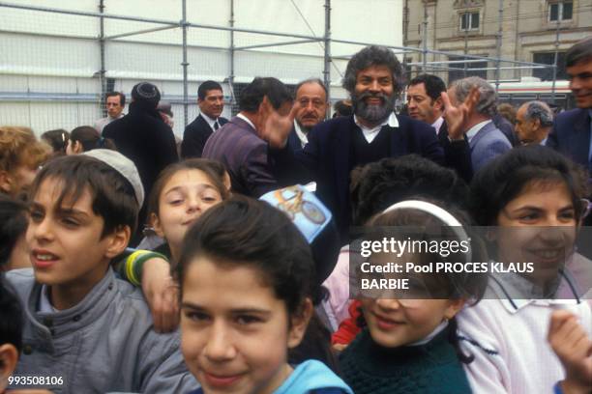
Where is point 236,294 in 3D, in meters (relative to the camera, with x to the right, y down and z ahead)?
(-0.11, 0.18, 1.24)

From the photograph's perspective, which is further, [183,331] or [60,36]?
[60,36]

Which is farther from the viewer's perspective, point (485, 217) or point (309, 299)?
point (485, 217)

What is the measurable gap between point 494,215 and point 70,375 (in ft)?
3.81

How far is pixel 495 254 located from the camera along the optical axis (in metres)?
1.72

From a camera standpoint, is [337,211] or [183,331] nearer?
[183,331]

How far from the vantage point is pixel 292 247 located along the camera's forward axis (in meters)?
1.35

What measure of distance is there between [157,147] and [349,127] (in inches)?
73.3

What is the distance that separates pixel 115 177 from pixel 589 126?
2302mm

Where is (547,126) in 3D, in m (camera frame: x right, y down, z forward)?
(2.09, -0.58, 5.45)

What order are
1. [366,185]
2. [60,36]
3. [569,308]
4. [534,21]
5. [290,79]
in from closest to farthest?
[569,308] → [366,185] → [60,36] → [290,79] → [534,21]

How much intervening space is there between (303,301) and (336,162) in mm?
1909

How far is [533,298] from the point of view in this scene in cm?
161

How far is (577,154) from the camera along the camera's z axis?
3.08 m

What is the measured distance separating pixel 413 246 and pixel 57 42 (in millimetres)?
7776

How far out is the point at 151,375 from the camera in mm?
1514

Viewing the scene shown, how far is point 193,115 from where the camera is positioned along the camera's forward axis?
372 inches

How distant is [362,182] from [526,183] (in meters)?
0.52

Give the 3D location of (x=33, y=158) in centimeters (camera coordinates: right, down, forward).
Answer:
(-110, -16, 275)

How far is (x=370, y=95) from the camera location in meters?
3.33

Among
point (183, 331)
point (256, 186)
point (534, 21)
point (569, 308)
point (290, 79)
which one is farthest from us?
point (534, 21)

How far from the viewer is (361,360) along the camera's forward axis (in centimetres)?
159

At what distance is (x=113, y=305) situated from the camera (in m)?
1.65
